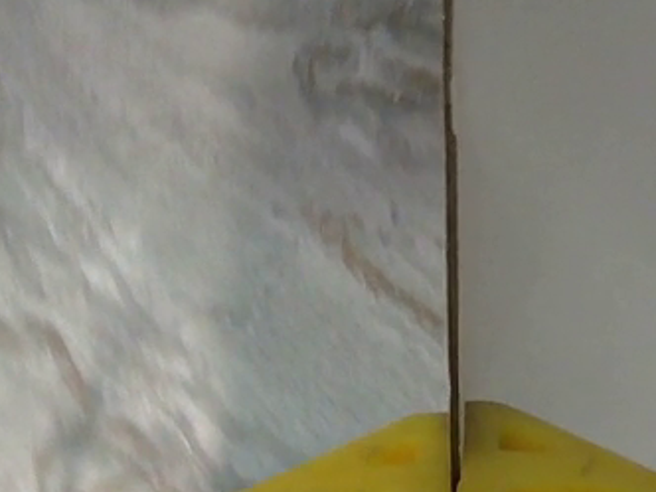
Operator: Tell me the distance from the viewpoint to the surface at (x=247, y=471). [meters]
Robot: Somewhere near 0.367 m.
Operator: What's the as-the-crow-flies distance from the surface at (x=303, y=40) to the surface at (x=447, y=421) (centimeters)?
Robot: Around 22.2 cm.
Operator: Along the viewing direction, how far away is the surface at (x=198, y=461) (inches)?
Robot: It's roughly 15.1 in from the lens.
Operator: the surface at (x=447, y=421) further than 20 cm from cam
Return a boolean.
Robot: false
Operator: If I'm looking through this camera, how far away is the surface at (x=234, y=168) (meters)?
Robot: It's about 0.323 m away.
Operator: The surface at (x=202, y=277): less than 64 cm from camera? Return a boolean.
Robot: true
